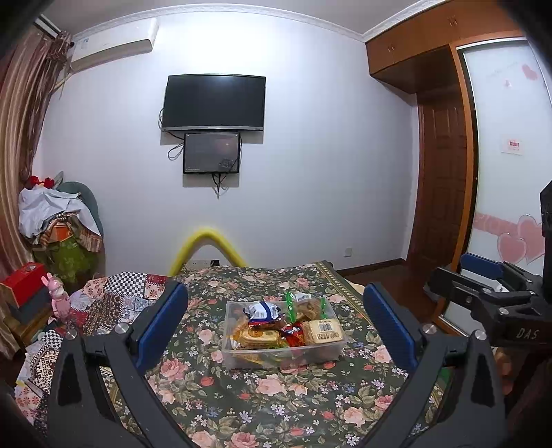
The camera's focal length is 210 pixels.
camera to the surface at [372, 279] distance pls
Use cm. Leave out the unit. 192.5
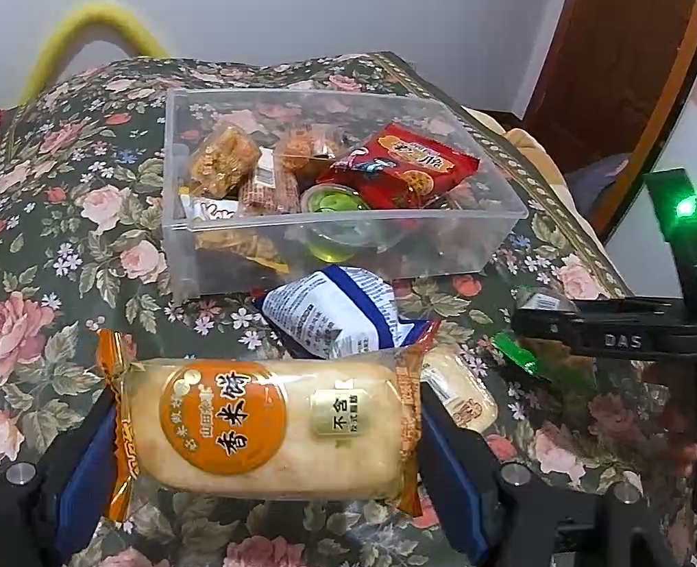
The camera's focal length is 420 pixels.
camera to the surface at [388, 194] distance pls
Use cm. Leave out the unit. 29.1
